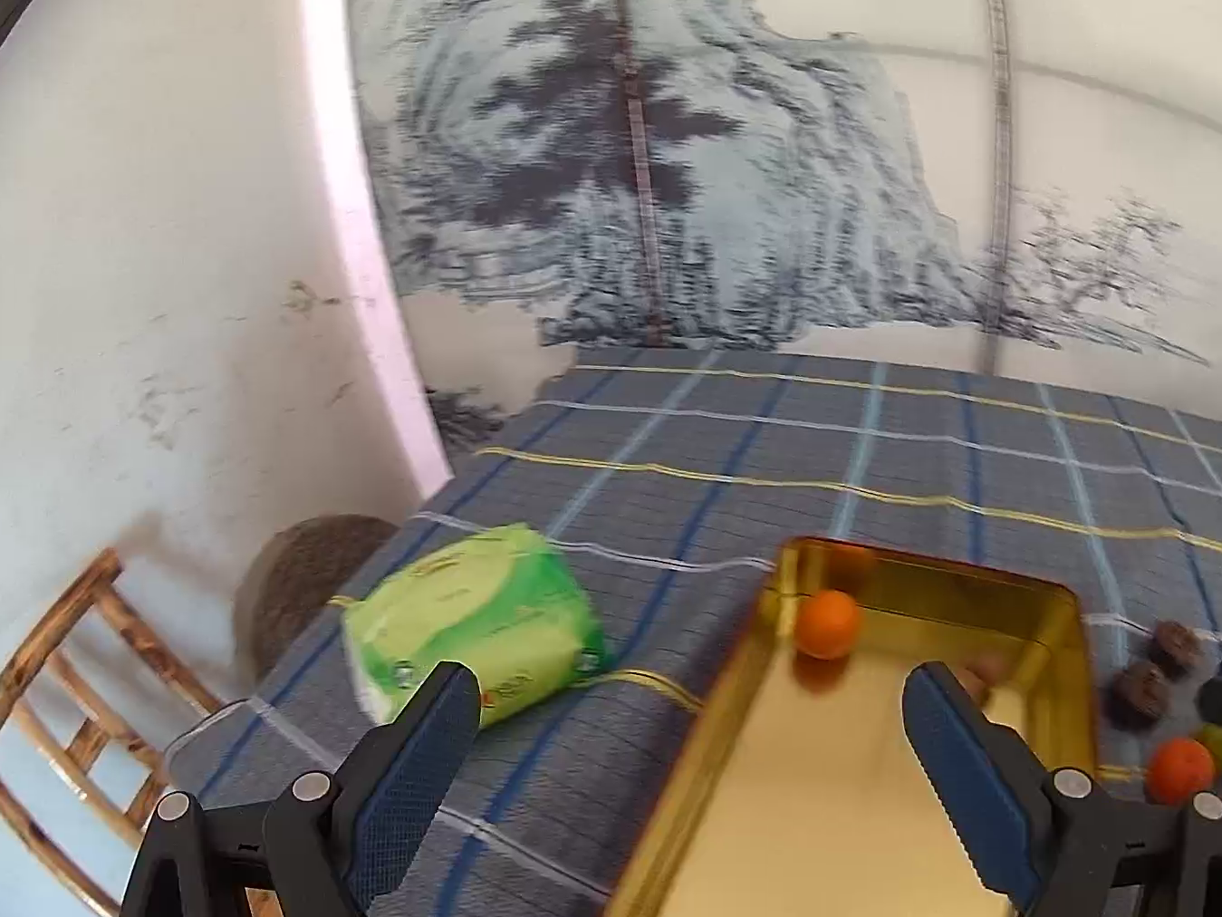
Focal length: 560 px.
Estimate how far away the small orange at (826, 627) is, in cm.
30.5
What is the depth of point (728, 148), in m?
0.625
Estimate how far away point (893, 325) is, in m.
0.728
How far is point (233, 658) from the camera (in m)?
0.667
